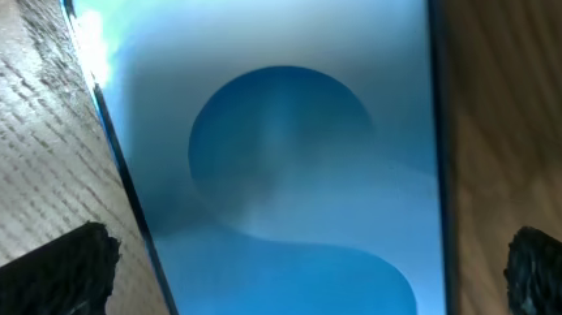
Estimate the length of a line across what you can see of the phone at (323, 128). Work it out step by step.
Physical size ≈ 8.1 cm
Endpoints: (111, 145), (444, 119)
Size in pixels = √((444 − 111)² + (145 − 119)²) = 334 px
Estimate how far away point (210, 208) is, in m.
0.105
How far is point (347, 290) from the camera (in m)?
0.118
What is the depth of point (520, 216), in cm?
12.3
